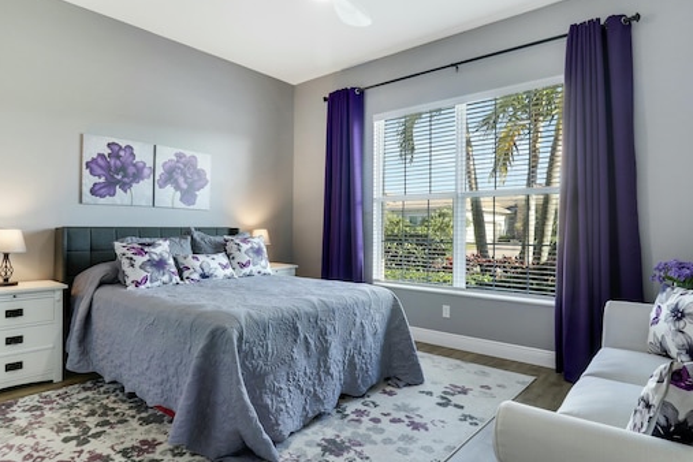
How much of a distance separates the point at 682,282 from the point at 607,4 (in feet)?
6.81

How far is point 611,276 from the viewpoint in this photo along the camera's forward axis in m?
3.10

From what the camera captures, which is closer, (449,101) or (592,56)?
(592,56)

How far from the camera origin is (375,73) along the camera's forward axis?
4575 millimetres

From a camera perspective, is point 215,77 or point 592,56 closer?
point 592,56

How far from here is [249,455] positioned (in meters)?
1.93

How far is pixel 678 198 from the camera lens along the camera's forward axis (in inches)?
118

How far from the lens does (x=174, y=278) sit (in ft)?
10.2

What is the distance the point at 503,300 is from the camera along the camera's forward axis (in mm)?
3676

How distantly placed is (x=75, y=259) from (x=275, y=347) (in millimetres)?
2066

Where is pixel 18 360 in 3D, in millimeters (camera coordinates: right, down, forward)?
(-2235, 879, 2673)

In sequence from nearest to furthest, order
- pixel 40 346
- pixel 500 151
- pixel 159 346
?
pixel 159 346 < pixel 40 346 < pixel 500 151

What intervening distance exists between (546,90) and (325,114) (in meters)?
2.34

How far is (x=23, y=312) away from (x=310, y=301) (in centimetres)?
201

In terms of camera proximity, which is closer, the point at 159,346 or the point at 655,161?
the point at 159,346

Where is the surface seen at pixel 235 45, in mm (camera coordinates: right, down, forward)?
(-1104, -1823, 4161)

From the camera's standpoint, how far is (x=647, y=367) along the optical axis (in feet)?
6.67

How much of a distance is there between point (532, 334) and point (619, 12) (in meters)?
2.48

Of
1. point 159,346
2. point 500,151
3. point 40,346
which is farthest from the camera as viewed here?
point 500,151

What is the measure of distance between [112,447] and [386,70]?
4.05m

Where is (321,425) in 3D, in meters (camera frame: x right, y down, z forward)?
(-0.14, 1.10, 2.30)

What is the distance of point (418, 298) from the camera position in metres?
4.21

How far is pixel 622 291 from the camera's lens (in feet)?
10.0
